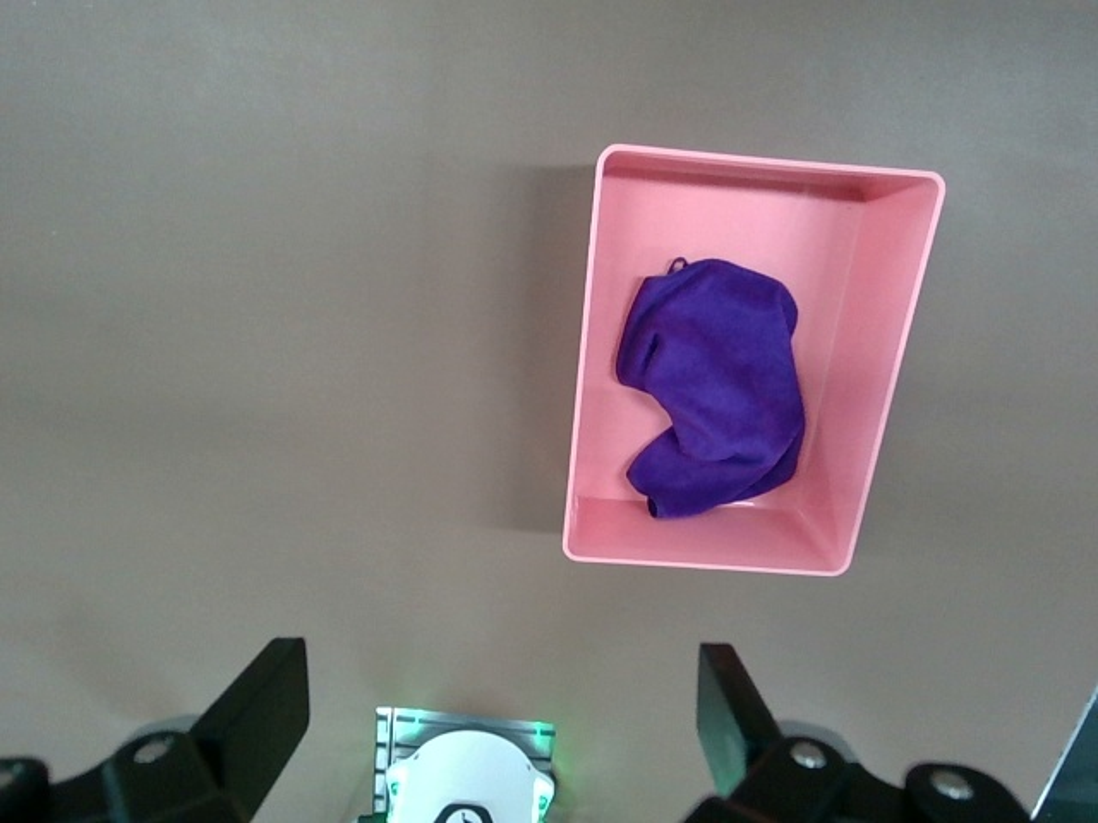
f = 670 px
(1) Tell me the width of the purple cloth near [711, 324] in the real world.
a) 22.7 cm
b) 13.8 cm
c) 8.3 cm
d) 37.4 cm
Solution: b
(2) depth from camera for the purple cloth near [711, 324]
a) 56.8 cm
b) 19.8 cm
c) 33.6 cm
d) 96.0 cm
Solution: a
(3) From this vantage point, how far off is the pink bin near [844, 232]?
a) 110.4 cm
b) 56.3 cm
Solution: b
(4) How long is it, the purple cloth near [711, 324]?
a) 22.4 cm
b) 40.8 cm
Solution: a
